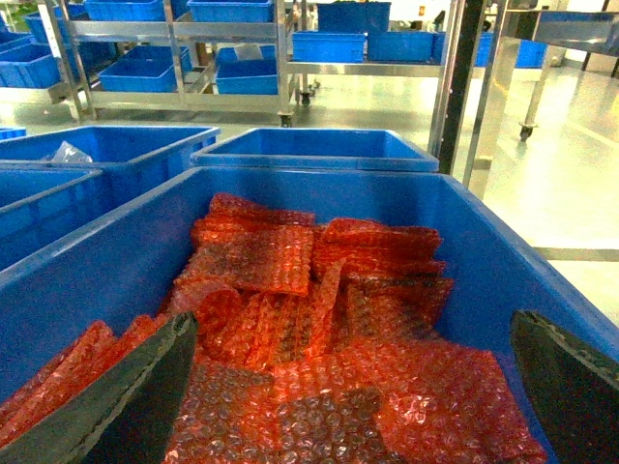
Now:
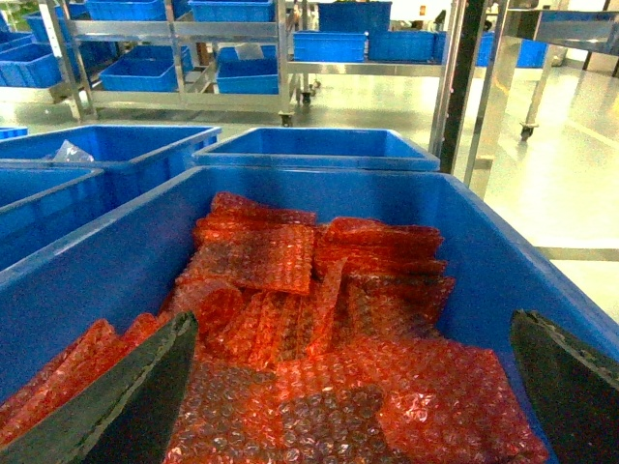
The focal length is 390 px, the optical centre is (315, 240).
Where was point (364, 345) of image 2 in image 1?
[362, 347]
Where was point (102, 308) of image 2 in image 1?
[100, 310]
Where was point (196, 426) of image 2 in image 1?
[194, 429]
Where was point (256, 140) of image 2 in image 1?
[255, 141]
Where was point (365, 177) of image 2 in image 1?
[363, 178]
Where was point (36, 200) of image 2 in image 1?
[34, 201]
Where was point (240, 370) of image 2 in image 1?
[238, 372]
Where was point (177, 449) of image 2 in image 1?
[174, 452]
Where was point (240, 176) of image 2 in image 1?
[239, 177]
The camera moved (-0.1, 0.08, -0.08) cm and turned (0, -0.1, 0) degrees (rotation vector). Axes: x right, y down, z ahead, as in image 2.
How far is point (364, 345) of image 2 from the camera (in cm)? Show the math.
Same point in image 1: (362, 347)
Lens distortion: small
Corrected for the turn = (362, 347) rotated by (0, 0.1, 0) degrees = (363, 347)
Parallax in y = 347 - 345 = 2 px, too small to triangulate
Estimated depth ≈ 28.5 cm
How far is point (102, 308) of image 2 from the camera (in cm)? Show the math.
Same point in image 1: (100, 310)
Lens distortion: small
Corrected for the turn = (100, 310) rotated by (0, 0.1, 0) degrees = (101, 310)
Parallax in y = 310 - 308 = 2 px, too small to triangulate
Estimated depth ≈ 30.7 cm
